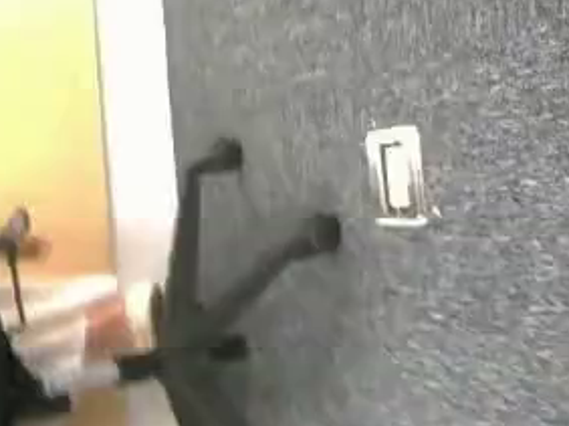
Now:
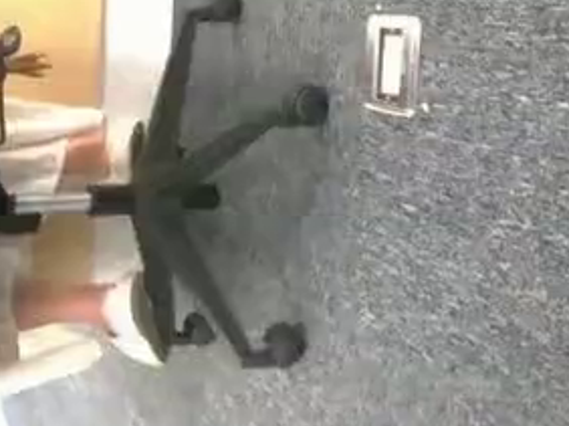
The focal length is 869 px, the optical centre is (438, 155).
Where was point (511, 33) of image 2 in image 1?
[507, 121]
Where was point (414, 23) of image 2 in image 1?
[411, 132]
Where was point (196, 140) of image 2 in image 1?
[215, 290]
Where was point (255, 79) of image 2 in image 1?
[265, 220]
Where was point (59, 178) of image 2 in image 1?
[84, 357]
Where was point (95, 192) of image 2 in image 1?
[122, 363]
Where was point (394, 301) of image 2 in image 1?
[440, 416]
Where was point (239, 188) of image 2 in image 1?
[265, 332]
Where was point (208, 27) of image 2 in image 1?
[211, 178]
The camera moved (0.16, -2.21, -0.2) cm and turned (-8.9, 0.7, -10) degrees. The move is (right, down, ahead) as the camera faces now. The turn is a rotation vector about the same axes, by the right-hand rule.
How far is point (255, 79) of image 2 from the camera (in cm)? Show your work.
In image 1: (265, 220)
Lens distortion: small
Without the rotation = (265, 220) rotated by (8.9, -0.7, 10) degrees = (256, 53)
Disparity in y = 53 - 79 = -26 px
Pixels from centre = 53 - 155 = -102 px
Depth = (focal length · move down - pixels from centre · move ahead) / disparity = (869 · (-2.21) - (-102) · (-0.2)) / (-26) = (-1920.49 - 20.4) / (-26) = -1940.89 / (-26) = 74.6 cm
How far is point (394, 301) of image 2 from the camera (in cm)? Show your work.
In image 1: (440, 416)
Lens distortion: small
Without the rotation = (440, 416) rotated by (8.9, -0.7, 10) degrees = (397, 271)
Disparity in y = 271 - 301 = -30 px
Pixels from centre = 271 - 155 = 116 px
Depth = (focal length · move down - pixels from centre · move ahead) / disparity = (869 · (-2.21) - 116 · (-0.2)) / (-30) = (-1920.49 - (-23.2)) / (-30) = -1897.29 / (-30) = 63.2 cm
